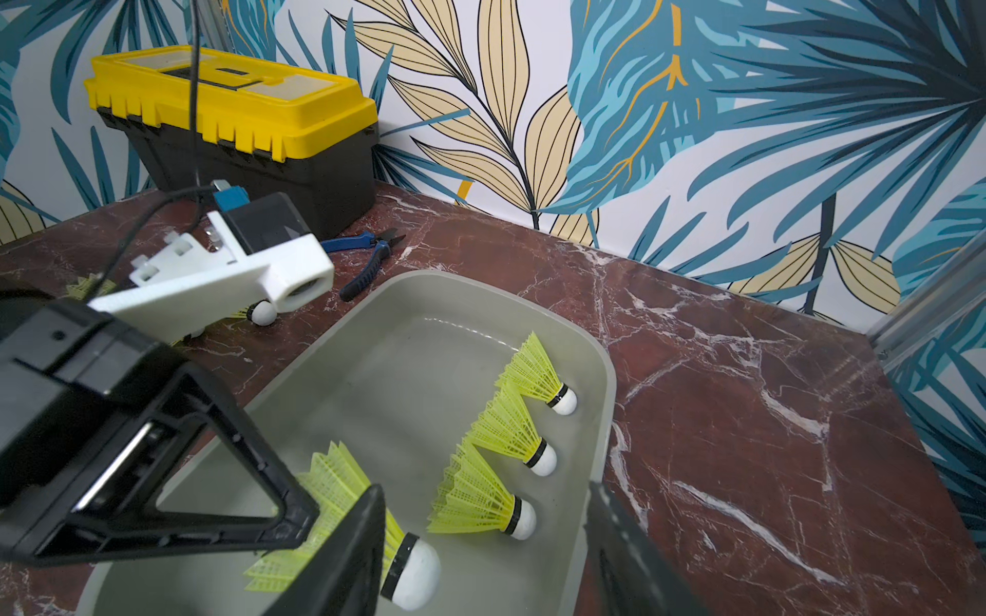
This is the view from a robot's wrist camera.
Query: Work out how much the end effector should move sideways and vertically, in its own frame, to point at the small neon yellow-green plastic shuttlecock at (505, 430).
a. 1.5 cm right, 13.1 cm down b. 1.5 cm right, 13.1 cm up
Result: a.
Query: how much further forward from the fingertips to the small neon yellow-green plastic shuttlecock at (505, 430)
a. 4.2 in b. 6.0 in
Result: b.
